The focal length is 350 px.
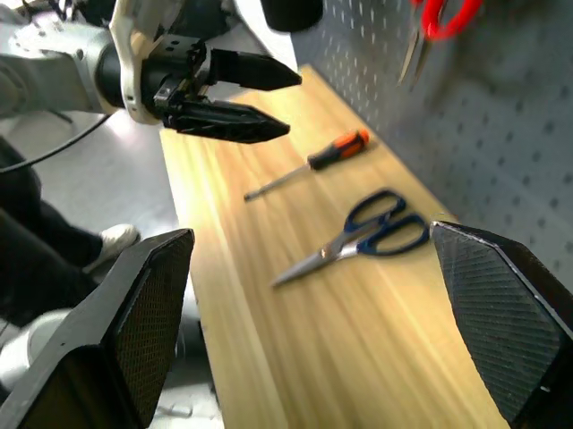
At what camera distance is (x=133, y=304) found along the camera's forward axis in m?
0.064

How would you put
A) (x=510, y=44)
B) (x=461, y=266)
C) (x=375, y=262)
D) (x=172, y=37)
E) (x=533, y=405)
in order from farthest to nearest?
(x=375, y=262)
(x=172, y=37)
(x=510, y=44)
(x=461, y=266)
(x=533, y=405)

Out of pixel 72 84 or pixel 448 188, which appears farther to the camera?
pixel 448 188

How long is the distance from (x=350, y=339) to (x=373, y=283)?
0.190ft

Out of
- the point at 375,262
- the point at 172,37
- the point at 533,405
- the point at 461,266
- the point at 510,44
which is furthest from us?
the point at 375,262

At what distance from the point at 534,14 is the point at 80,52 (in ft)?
0.966

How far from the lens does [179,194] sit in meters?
0.490

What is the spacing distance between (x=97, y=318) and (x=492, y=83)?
0.279m

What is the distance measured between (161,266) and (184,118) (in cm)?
19.2

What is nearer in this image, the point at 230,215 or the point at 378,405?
the point at 378,405

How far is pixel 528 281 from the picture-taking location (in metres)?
0.065

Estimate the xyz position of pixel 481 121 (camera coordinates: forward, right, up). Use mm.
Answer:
(273, 156, 72)

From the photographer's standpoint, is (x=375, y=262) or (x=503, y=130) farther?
(x=375, y=262)

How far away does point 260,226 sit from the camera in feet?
1.371

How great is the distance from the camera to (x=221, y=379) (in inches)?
12.47

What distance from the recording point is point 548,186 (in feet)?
0.804

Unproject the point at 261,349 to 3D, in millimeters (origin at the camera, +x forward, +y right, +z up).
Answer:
(325, -18, -126)

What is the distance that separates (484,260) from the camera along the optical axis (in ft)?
0.254

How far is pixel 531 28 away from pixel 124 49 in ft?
0.816

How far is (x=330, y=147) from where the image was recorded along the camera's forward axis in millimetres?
453

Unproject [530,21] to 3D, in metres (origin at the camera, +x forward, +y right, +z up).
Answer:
(0.199, 0.143, 0.110)

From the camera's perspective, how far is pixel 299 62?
0.666 meters
